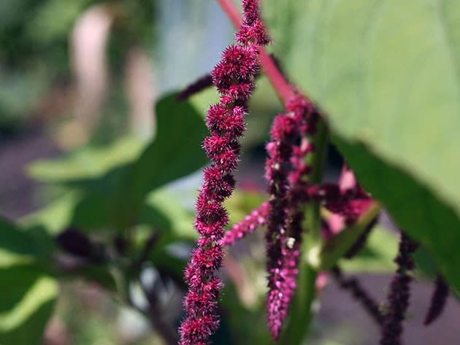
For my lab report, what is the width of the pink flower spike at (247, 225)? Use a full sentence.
A grasp on the pink flower spike at (247, 225) requires a jaw opening of about 0.8 centimeters.
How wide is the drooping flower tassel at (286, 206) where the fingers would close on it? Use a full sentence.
To fit around the drooping flower tassel at (286, 206), the fingers should spread 1.4 centimeters.
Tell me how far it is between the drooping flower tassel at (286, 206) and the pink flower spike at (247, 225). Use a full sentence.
The distance from the drooping flower tassel at (286, 206) to the pink flower spike at (247, 225) is 2.2 centimeters.
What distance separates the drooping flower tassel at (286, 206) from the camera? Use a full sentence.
The distance from the camera to the drooping flower tassel at (286, 206) is 41.5 centimeters.
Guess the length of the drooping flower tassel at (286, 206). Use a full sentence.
At its longest, the drooping flower tassel at (286, 206) measures roughly 11.9 centimeters.
